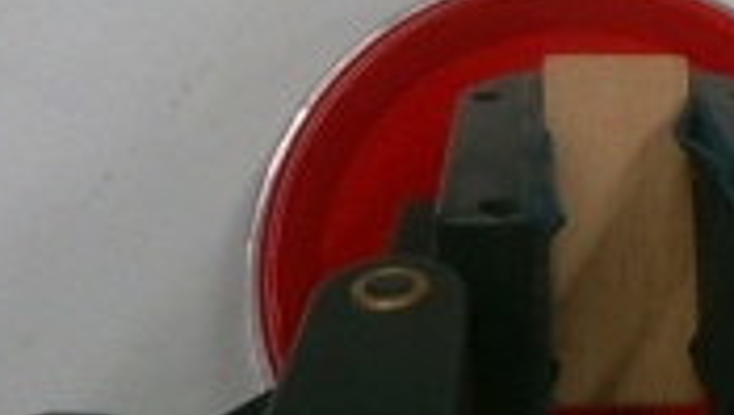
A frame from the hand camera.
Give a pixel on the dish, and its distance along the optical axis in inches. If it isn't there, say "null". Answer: (367, 153), 5 inches
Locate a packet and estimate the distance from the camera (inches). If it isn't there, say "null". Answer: null
